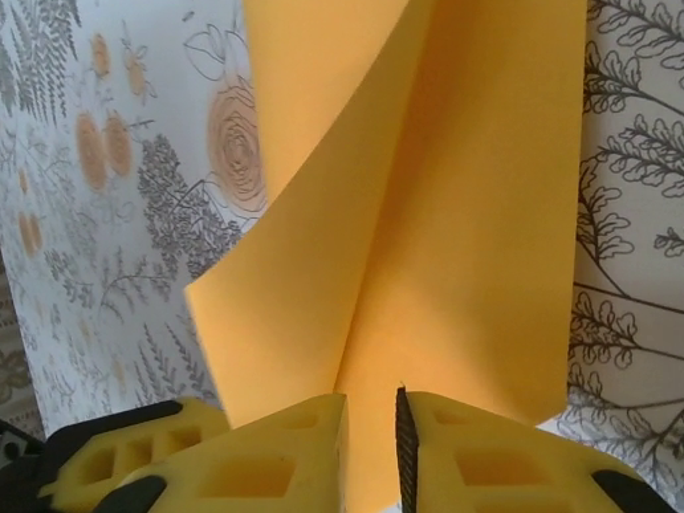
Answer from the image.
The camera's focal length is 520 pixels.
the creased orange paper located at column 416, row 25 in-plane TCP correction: Right: 0.8 cm / up: 6.4 cm
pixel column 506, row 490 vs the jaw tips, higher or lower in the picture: Lower
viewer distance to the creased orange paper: 9.5 cm
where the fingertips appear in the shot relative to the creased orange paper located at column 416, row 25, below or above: Below
